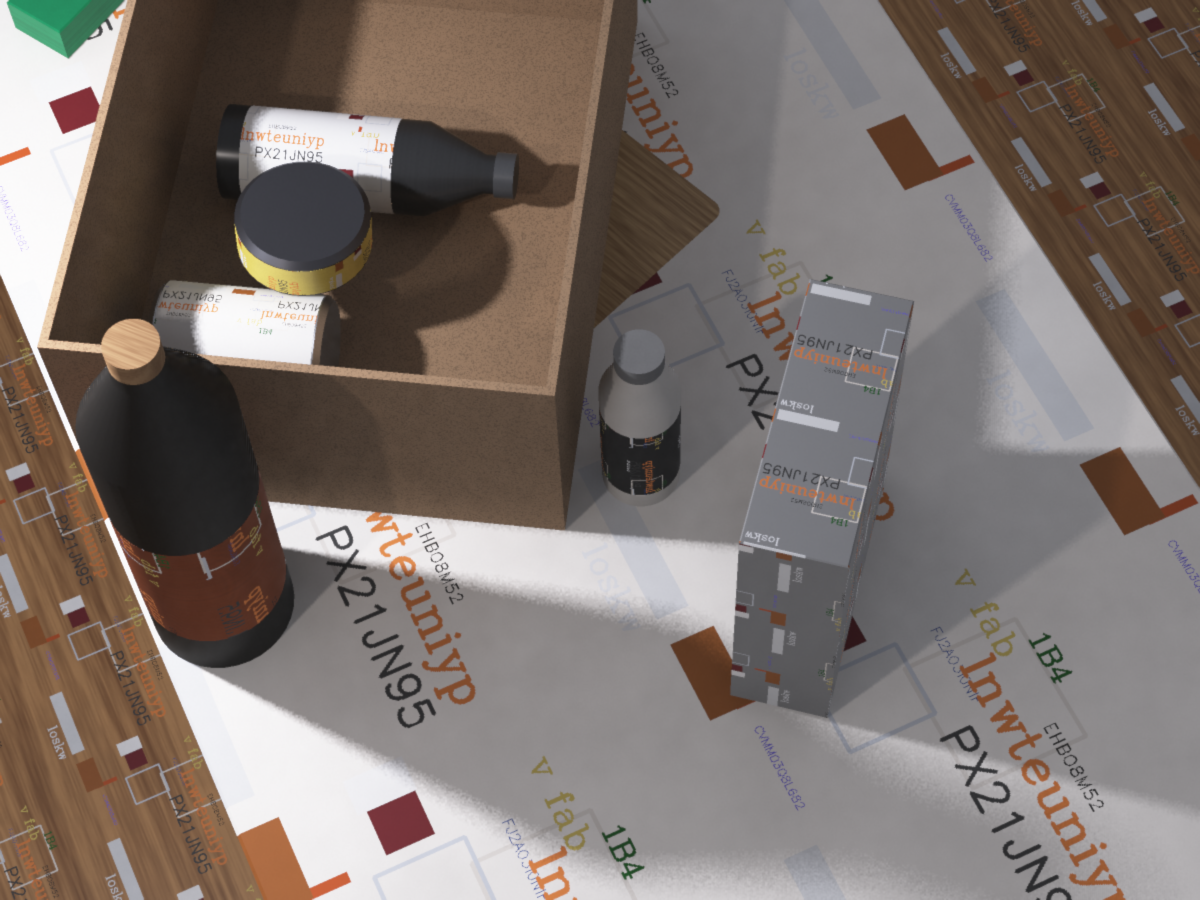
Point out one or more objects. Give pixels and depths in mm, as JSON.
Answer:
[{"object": "can", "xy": [303, 228], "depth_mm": 1589}]

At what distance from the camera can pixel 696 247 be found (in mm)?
1695

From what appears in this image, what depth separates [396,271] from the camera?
1.687 metres

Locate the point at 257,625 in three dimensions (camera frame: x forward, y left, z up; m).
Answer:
(1.529, 0.204, -0.105)

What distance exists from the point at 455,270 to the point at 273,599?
0.280 meters

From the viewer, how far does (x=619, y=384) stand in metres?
1.499

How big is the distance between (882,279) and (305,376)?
0.420 metres

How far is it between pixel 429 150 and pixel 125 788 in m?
0.974

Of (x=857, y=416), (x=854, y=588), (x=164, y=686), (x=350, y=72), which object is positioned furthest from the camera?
(x=164, y=686)

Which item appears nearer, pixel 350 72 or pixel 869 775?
pixel 869 775

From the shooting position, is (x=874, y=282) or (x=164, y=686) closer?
(x=874, y=282)

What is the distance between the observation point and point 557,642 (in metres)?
1.561

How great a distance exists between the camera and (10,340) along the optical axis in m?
2.654

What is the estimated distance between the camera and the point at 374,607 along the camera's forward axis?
5.166 ft

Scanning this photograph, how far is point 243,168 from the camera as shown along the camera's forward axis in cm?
166.8

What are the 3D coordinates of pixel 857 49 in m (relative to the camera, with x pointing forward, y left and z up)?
(1.769, -0.178, 0.277)

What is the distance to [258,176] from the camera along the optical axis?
5.285ft

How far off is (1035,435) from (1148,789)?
243 millimetres
